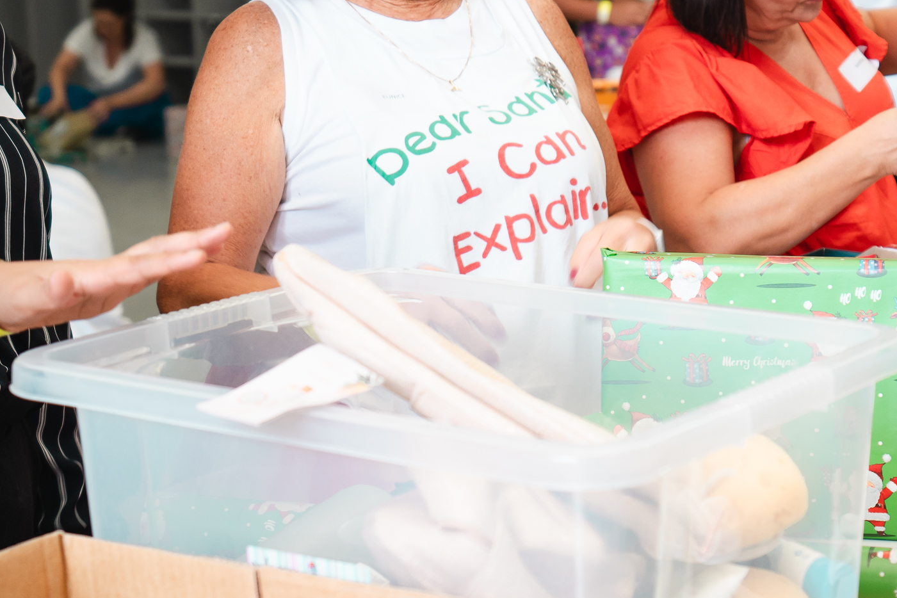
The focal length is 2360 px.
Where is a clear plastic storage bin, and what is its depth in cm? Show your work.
Position in the image: (537, 520)
Edges: (12, 378), (853, 587)
Apparent span = √((853 − 12)² + (587 − 378)²) = 867 px
Actual span ≈ 60.5 cm
Depth = focal length × actual span / apparent span = 2360 × 60.5 / 867 = 164.7 cm
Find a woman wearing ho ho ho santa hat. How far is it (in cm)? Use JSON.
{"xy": [394, 40], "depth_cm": 235.0}
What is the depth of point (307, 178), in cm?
231.0
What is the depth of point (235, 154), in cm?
228.3
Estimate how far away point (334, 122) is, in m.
2.296
